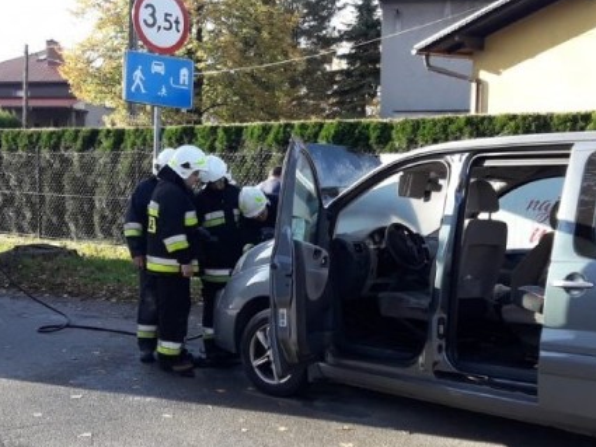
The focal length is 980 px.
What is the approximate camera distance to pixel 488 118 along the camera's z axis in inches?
486

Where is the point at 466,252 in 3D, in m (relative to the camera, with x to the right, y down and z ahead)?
(1.09, 0.19, 6.37)

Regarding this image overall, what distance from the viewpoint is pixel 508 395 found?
547 centimetres

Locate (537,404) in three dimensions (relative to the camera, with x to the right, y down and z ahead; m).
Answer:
(1.29, 0.97, 5.25)

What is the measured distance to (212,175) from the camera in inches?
315

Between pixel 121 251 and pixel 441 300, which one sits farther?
pixel 121 251

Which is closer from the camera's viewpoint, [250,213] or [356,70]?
[250,213]

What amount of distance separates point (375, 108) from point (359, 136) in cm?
3555

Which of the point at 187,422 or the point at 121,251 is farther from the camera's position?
the point at 121,251

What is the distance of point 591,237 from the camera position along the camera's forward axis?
5.10m

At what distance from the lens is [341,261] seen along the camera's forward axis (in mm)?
6687

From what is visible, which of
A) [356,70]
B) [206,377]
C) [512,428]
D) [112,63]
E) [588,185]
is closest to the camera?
[588,185]

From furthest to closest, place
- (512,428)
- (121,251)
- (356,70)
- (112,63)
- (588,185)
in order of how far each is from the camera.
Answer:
(356,70)
(112,63)
(121,251)
(512,428)
(588,185)

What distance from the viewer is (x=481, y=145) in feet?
19.0

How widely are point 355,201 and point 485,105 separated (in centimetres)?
1171

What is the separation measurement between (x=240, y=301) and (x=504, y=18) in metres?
11.3

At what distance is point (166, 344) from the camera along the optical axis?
7.64 meters

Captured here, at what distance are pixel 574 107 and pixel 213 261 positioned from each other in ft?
32.3

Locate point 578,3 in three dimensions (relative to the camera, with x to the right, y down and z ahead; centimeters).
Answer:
(452, -354, 1615)

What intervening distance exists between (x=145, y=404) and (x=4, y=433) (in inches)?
42.9

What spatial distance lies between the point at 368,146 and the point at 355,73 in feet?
112

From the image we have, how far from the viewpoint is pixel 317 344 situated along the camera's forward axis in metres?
6.23

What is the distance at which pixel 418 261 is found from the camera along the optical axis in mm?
7010
